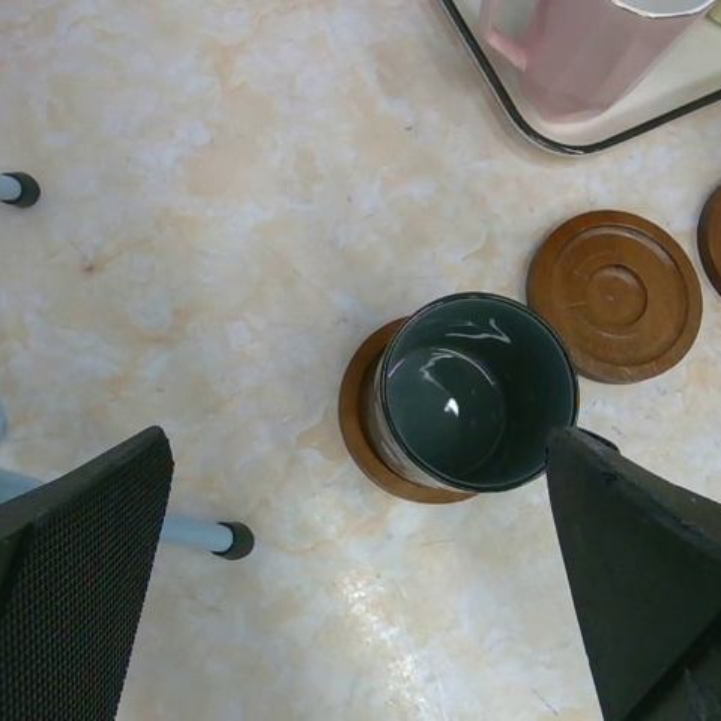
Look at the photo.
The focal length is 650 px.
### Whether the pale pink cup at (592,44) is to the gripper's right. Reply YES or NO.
YES

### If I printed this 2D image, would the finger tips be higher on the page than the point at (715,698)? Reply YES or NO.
YES.

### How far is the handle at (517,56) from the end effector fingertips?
I'd put it at 0.321 m.

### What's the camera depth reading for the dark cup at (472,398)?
0.375 m, roughly.

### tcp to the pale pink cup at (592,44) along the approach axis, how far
Looks like 0.268 m.

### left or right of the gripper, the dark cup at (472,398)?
Should be right.

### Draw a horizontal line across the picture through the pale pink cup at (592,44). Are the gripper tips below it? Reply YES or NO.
YES.

